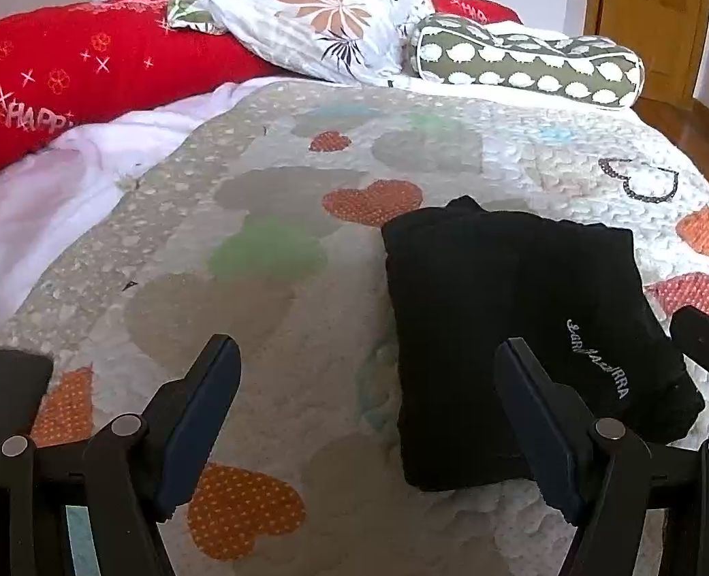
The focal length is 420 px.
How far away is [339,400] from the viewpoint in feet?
0.769

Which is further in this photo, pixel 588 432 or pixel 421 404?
pixel 421 404

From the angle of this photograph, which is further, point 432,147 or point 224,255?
point 432,147

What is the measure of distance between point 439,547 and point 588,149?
483 mm

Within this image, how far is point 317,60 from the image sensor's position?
1.949 feet

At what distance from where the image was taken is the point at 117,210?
0.379 m

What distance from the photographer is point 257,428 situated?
22.2 cm

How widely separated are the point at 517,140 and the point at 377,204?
211 mm

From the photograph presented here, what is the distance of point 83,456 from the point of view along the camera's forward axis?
0.225ft

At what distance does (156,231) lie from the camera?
358 mm

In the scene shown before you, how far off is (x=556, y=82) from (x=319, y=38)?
0.393 m

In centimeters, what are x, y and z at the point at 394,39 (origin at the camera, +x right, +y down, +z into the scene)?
(7.4, -46.0, 68.3)

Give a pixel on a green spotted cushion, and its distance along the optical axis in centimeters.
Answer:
[528,62], 56.1 centimeters

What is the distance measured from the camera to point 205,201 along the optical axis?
39.1 cm

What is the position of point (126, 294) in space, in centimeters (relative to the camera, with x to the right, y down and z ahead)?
(-18.0, 0.9, 29.8)

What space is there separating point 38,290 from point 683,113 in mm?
3294

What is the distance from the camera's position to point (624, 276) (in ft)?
0.759

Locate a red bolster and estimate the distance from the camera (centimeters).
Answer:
[31, 96], 44.9 centimeters

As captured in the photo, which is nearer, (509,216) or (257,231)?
(509,216)
